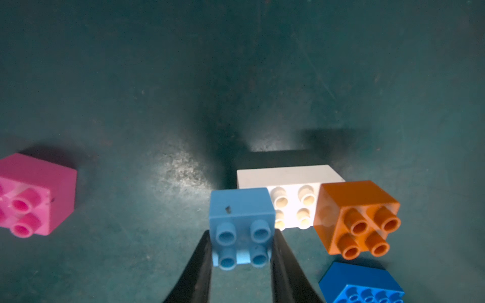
If I tell you to grab whichever is farther left in the image, which do you take, the blue brick at (241, 209) or the pink square brick at (43, 207)?
A) the pink square brick B) the blue brick

A

After img = np.flipud(img), which side of the blue brick at (241, 209) is the pink square brick at (43, 207) on, right or left?
A) left B) right

A

